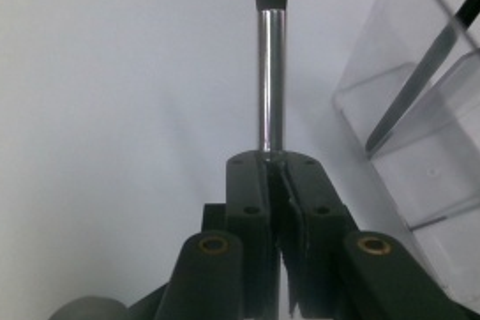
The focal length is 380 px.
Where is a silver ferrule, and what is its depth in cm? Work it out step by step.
Location: (270, 23)
Edges: (271, 9), (271, 151)
Size in the image = 151 - 9 = 142 px
Actual size: about 3.0 cm
Depth = focal length * actual size / size in the image = 380 * 3.0 / 142 = 8.0 cm
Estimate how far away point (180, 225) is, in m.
0.194
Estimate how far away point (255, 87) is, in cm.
21.8
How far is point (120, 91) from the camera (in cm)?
21.8
